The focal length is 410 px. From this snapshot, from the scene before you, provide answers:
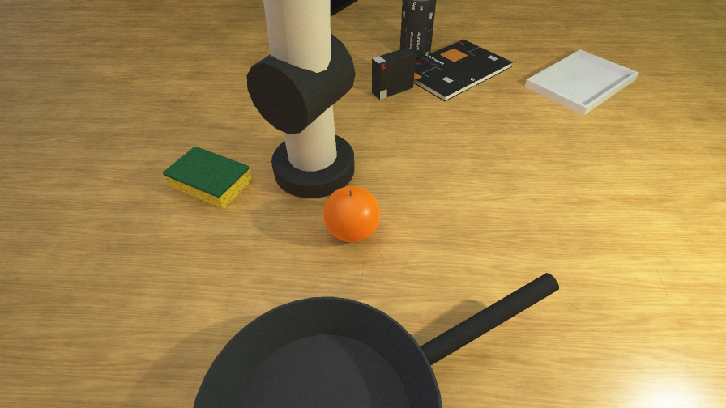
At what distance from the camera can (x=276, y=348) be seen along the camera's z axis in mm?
476

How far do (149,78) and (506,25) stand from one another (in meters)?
0.865

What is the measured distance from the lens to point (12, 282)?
1.807ft

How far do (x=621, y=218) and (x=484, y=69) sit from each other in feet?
1.421

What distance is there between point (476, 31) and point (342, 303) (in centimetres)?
84.2

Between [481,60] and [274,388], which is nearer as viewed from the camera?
[274,388]

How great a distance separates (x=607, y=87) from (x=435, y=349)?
0.708 metres

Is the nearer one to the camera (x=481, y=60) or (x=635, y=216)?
(x=635, y=216)

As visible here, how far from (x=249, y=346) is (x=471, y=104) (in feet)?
1.999

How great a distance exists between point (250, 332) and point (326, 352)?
0.089 metres

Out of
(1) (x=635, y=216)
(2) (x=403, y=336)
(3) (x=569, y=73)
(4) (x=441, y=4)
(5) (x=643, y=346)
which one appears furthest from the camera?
(4) (x=441, y=4)

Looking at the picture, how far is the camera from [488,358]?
471 millimetres

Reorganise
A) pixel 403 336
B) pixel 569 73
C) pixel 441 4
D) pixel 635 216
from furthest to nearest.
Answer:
pixel 441 4
pixel 569 73
pixel 635 216
pixel 403 336

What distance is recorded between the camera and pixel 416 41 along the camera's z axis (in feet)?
2.971

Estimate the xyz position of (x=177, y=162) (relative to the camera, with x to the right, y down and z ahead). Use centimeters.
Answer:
(-29.7, -6.7, 66.3)

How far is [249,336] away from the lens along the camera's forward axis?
0.456m

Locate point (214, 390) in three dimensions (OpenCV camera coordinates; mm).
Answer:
(-151, 190, 420)

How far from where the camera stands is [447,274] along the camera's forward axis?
0.548 metres

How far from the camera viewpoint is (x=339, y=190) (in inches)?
22.17

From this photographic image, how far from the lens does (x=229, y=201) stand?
64.0 centimetres

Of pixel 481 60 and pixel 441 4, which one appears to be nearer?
pixel 481 60

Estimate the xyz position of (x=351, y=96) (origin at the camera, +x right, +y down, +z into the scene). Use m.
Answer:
(-0.024, -0.219, 0.842)

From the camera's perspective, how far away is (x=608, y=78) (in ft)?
2.850
